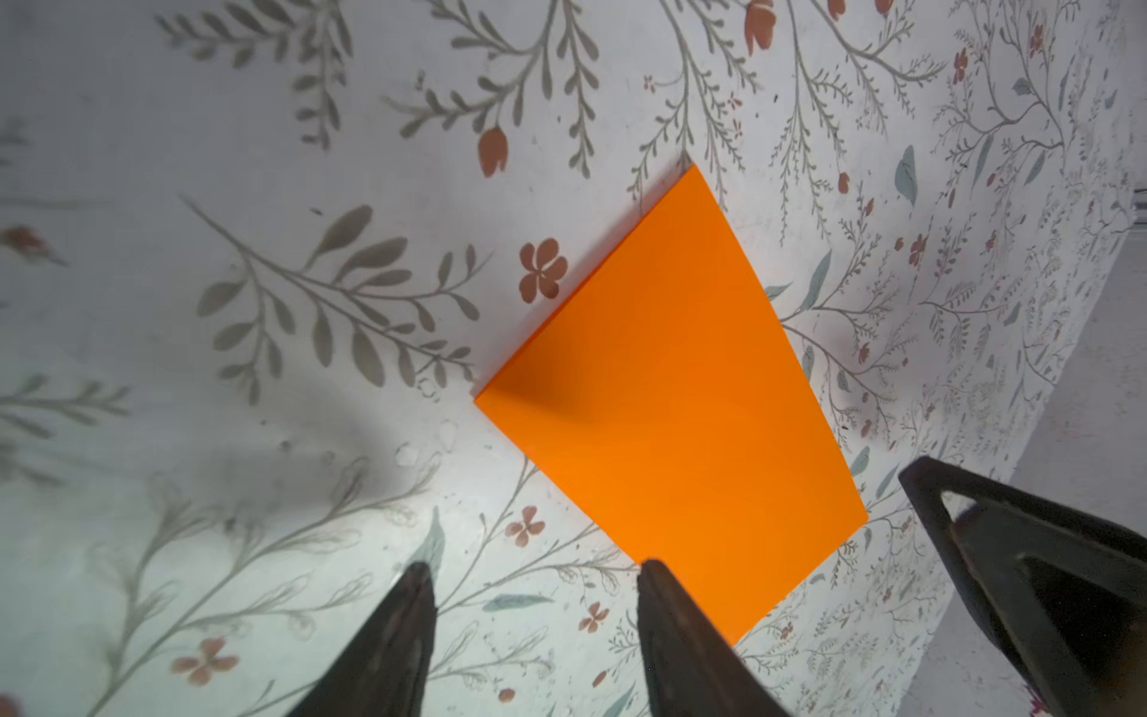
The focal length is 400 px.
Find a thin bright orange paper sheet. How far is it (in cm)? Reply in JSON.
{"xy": [655, 399], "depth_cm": 14.6}
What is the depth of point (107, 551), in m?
0.082
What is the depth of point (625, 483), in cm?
15.0
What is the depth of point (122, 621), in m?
0.087
